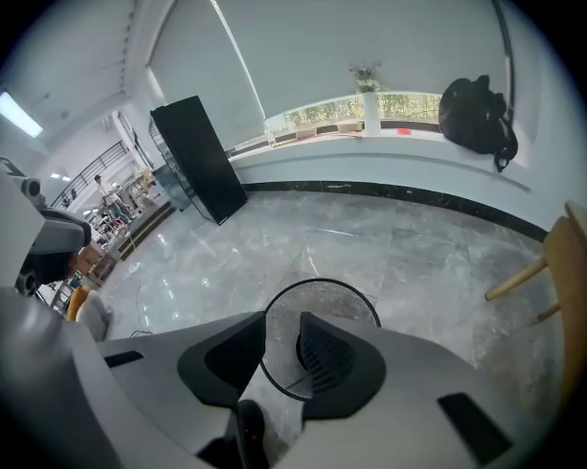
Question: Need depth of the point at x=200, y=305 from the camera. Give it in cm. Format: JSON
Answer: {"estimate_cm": 64.3}

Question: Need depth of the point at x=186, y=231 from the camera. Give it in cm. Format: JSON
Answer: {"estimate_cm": 139.4}

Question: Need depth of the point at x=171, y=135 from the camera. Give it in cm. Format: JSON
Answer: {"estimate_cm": 74.7}

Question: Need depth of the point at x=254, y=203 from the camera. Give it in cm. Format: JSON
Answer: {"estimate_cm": 134.2}

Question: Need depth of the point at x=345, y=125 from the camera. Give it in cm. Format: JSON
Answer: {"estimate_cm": 85.5}

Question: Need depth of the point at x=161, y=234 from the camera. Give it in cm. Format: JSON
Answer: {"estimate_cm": 166.7}

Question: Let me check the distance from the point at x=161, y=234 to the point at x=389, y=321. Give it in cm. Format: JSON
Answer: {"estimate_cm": 262.7}

